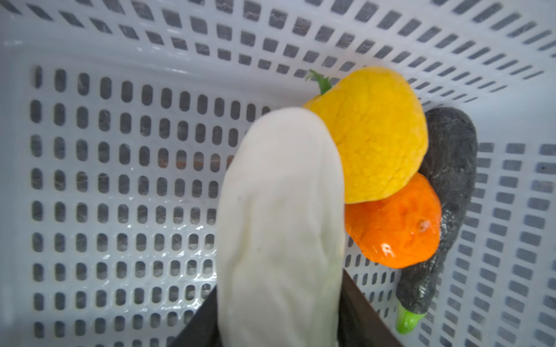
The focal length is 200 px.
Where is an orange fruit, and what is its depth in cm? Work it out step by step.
Location: (394, 225)
Edges: (357, 245), (441, 208)
Size in pixels = sqrt((441 - 357)^2 + (245 - 208)^2) = 92 px
Real size: about 5.1 cm
Depth = focal length * real size / size in pixels = 200 * 5.1 / 92 = 11.1 cm
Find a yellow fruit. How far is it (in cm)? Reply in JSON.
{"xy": [370, 135], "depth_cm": 7.8}
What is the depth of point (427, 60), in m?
0.102
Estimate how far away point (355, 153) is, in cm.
8.0
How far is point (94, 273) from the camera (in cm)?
11.0
